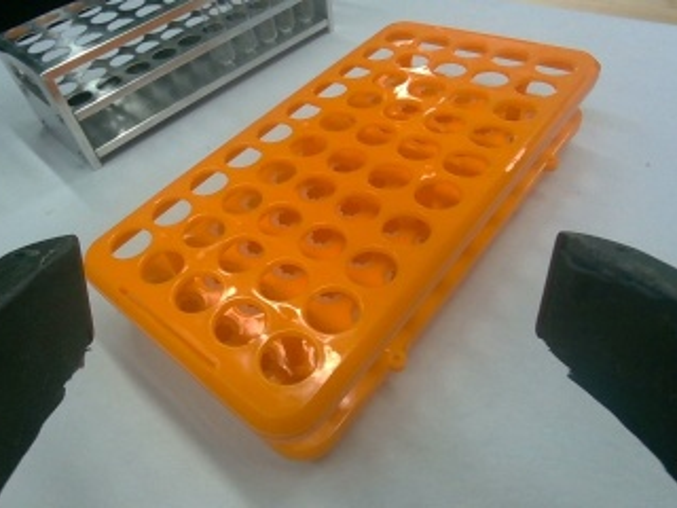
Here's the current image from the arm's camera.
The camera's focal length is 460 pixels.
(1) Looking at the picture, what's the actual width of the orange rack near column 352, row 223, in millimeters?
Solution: Roughly 126 millimeters.
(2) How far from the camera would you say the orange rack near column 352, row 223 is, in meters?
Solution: Roughly 0.179 meters.
